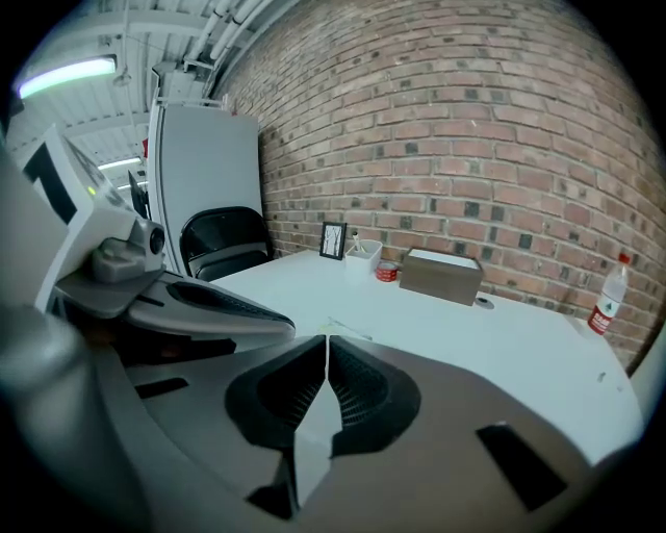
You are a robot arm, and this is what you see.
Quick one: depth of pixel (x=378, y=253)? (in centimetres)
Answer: about 51.3 centimetres
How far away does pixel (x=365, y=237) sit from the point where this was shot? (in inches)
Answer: about 22.8 inches
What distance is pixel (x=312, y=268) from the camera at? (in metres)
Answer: about 0.571 metres
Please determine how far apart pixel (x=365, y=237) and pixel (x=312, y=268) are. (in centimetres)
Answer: about 22.8 centimetres
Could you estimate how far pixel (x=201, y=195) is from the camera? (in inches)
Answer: about 21.9 inches
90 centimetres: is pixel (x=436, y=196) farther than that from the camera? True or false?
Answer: false
